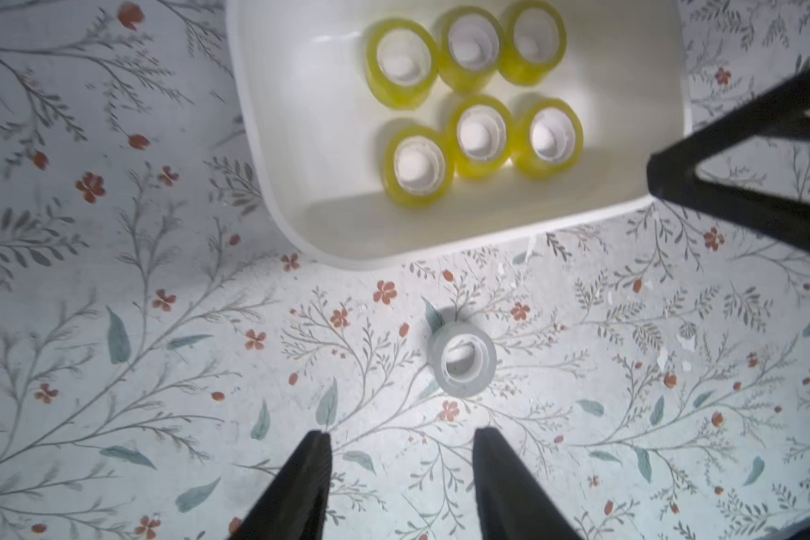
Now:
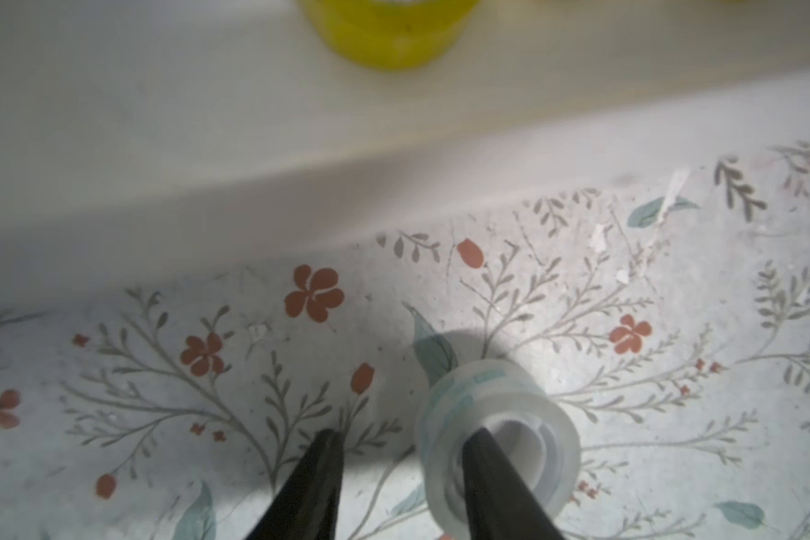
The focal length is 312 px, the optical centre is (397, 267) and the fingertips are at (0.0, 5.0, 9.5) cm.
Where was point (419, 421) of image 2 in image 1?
[428, 349]
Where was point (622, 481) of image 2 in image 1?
[526, 386]
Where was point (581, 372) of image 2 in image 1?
[500, 328]
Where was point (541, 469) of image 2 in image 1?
[480, 367]
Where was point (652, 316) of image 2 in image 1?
[529, 303]
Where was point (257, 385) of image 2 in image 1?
[360, 332]
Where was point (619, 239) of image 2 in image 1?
[509, 269]
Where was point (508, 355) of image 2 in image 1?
[467, 319]
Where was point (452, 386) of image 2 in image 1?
[442, 331]
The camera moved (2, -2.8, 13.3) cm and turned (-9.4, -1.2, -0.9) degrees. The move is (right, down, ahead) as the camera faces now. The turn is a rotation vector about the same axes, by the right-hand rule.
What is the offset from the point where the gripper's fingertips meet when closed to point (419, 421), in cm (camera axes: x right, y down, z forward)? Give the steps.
Match in image 1: (428, 349)
Lens distortion: small
With the camera's turn undone = (428, 349) rotated by (9.4, 1.2, 0.9) degrees = (433, 297)
Parallax in y = 297 - 421 = -124 px
Pixels from centre = 297 - 267 = 30 px
Depth = (focal length * move down - pixels from centre * move ahead) / parallax = (312 * (-2.8) - 30 * 13.3) / (-124) = (-873.6 - 399) / (-124) = -1272.6 / (-124) = 10.3 cm
Right of the camera: about 0.7 cm
Down from the camera: about 4.7 cm
Offset = (right, down, depth) - fingertips = (0.7, 4.7, 10.3) - (0.0, 5.0, 9.5) = (0.7, -0.3, 0.8) cm
If I closed now, would that point be between the fingertips? maybe
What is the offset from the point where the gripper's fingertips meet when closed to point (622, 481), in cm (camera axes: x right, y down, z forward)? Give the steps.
Match in image 1: (526, 386)
Lens distortion: small
With the camera's turn undone = (526, 386) rotated by (9.4, 1.2, 0.9) degrees = (526, 333)
Parallax in y = 333 - 481 = -148 px
Pixels from centre = 333 - 267 = 66 px
Depth = (focal length * move down - pixels from centre * move ahead) / parallax = (312 * (-2.8) - 66 * 13.3) / (-148) = (-873.6 - 877.8) / (-148) = -1751.4 / (-148) = 11.8 cm
Right of the camera: about 8.5 cm
Down from the camera: about 7.6 cm
Offset = (right, down, depth) - fingertips = (8.5, 7.6, 11.8) - (0.0, 5.0, 9.5) = (8.5, 2.6, 2.3) cm
If I closed now, would that point be between the fingertips? no
